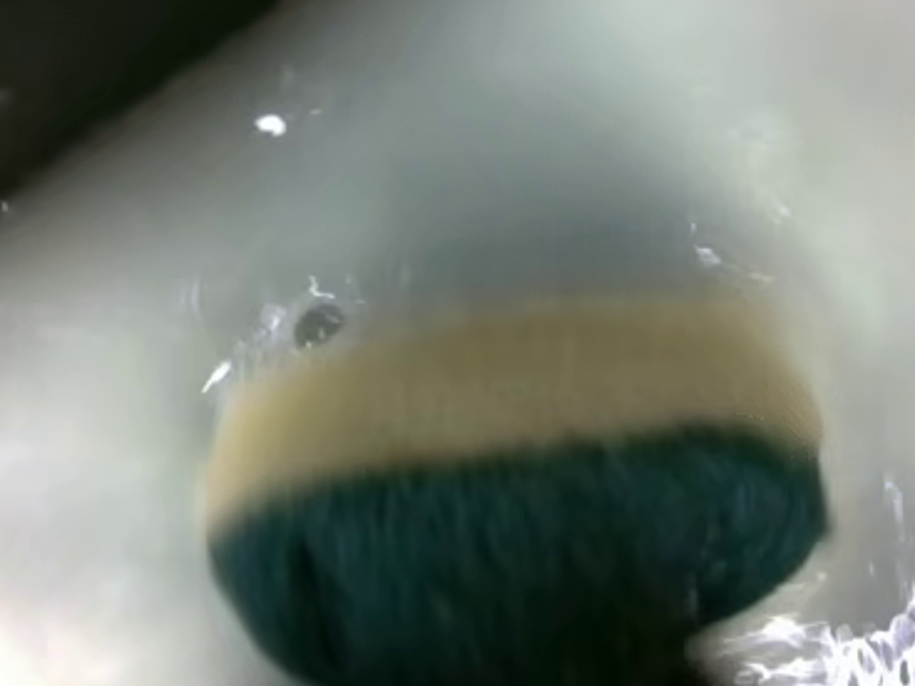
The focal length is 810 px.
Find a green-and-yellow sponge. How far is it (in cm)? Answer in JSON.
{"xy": [515, 480], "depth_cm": 7.8}
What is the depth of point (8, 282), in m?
0.080
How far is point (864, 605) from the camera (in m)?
0.107
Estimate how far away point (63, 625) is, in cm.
9.2
